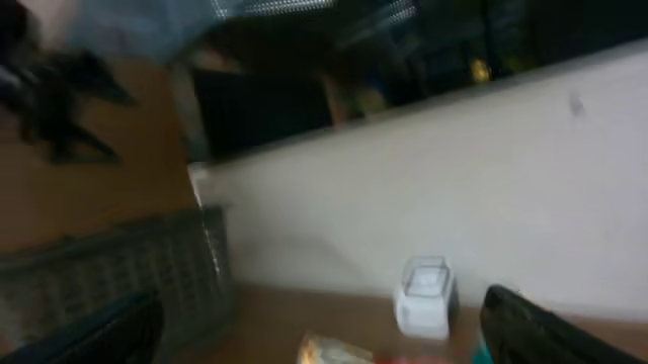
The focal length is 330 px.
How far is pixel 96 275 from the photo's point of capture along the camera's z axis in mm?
512

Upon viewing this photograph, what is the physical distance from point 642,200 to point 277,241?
2.477ft

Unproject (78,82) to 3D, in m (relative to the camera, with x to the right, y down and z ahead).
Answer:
(-0.267, -0.109, 0.358)

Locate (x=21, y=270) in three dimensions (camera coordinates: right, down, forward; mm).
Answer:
(-406, 122, 441)

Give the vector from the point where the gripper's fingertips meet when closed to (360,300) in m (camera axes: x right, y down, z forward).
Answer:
(0.092, 0.241, 0.658)

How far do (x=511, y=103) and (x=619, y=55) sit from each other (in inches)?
5.50

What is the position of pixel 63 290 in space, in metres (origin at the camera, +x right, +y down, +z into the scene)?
(-0.379, 0.162, 0.477)

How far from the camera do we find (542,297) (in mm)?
561

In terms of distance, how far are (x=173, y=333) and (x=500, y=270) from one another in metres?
0.62

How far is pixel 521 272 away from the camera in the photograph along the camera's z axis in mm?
573

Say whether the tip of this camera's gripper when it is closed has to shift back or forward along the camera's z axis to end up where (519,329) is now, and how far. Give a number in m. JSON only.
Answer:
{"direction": "back", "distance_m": 0.018}

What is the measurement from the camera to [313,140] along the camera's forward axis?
79.1 cm

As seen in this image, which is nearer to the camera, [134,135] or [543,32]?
[543,32]

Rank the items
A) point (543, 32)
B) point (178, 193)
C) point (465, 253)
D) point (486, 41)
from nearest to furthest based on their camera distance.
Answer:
point (543, 32) < point (486, 41) < point (465, 253) < point (178, 193)

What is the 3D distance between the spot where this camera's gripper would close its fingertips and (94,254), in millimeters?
553

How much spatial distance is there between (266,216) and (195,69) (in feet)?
1.66

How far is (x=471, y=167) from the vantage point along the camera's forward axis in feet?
1.94

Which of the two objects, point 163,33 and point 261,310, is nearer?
point 261,310

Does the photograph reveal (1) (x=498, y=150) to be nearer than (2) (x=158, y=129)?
Yes

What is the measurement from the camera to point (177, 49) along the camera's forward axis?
928 millimetres

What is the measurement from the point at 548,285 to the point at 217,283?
62.4cm

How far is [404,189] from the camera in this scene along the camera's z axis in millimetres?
677

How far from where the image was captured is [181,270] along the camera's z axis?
628 millimetres

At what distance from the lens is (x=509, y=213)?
1.864 feet

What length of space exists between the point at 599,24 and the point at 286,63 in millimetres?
596

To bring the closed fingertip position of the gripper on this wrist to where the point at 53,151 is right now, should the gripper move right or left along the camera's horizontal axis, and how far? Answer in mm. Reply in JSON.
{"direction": "left", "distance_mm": 339}

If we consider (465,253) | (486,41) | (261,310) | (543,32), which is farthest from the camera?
(261,310)
